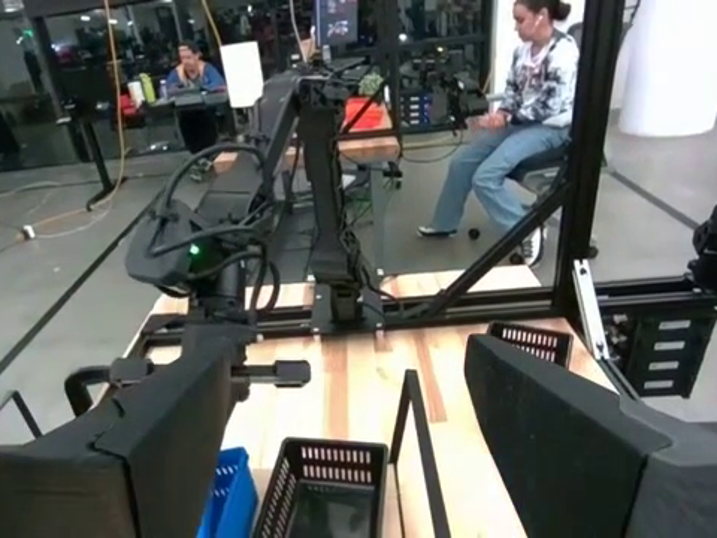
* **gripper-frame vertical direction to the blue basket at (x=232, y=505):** down
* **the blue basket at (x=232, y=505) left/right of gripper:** left
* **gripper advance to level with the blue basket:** 27 centimeters
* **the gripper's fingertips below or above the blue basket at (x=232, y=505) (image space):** above
